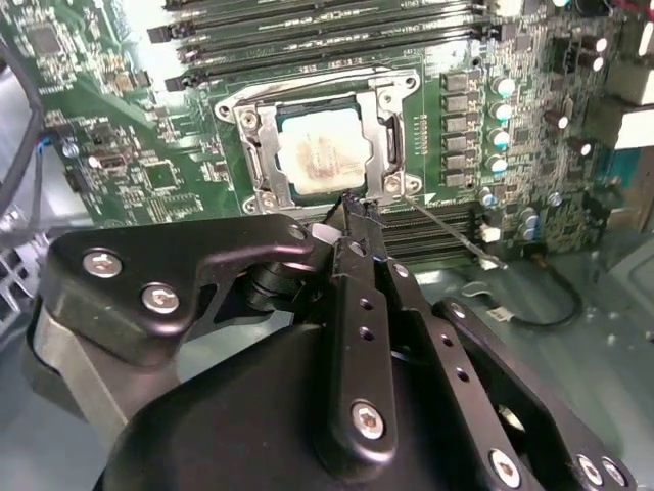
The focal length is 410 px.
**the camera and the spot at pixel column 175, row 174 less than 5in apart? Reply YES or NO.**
NO.

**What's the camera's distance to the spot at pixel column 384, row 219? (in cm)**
Around 23.6cm.

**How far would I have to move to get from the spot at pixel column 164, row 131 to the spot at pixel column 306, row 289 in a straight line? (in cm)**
Around 14.5cm.

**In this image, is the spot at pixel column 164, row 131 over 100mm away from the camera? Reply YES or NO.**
YES.

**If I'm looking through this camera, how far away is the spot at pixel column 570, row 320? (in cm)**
Around 21.2cm.

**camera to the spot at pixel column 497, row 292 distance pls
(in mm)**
Around 242mm.

